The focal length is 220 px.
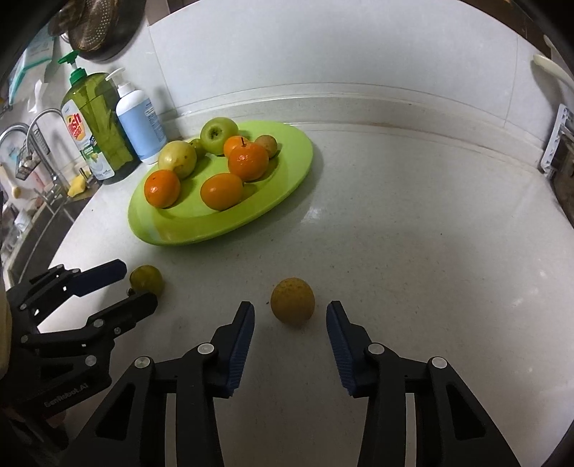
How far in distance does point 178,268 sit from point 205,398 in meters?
0.137

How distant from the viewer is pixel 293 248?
0.164 metres

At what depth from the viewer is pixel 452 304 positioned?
11.8 cm

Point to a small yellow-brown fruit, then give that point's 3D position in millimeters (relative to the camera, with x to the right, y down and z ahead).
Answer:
[292, 301], at (1, 29, 116)

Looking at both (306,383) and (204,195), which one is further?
(204,195)

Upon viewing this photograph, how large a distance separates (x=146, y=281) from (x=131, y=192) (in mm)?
218

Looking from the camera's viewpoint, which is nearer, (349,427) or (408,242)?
(349,427)

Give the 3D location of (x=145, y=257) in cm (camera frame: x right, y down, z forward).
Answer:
(-14.0, 0.9, 18.1)

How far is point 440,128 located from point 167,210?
0.390 meters

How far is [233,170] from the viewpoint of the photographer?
0.648 feet

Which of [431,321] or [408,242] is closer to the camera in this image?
[431,321]

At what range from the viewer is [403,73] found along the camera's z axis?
20.7cm

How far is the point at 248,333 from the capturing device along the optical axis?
9.9 cm

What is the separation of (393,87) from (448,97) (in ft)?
0.306

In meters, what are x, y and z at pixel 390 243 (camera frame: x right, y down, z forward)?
(0.076, -0.003, 0.155)

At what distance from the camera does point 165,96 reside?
28.4 centimetres

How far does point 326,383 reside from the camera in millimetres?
106

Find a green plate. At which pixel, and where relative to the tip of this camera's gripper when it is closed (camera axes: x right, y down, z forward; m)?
(287, 180), offset (-0.003, -0.094, 0.056)

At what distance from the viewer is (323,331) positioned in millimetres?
125

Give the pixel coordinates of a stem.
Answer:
(243,142)
